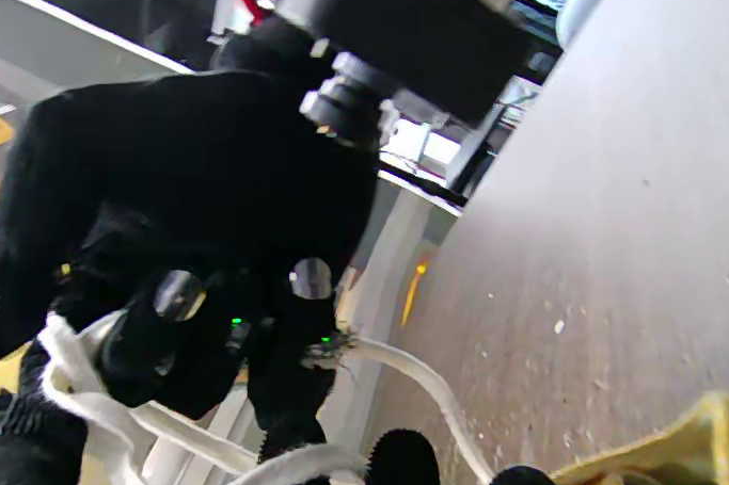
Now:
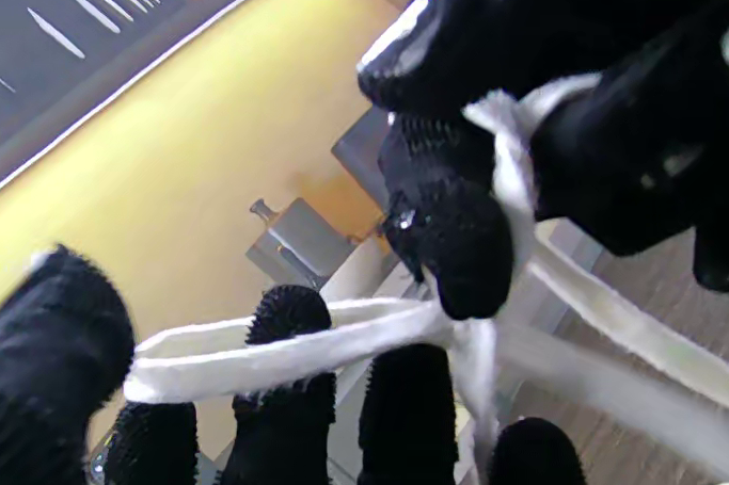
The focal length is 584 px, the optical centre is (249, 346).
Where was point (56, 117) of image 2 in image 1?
out of view
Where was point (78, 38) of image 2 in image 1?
out of view
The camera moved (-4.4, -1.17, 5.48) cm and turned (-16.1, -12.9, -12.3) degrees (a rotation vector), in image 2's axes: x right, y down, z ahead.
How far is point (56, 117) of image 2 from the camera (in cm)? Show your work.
Match in image 1: out of view, so can't triangulate
Depth by eye ≈ 62.5 cm
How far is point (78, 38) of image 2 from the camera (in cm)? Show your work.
Match in image 1: out of view, so can't triangulate
Depth by eye ≈ 64.9 cm
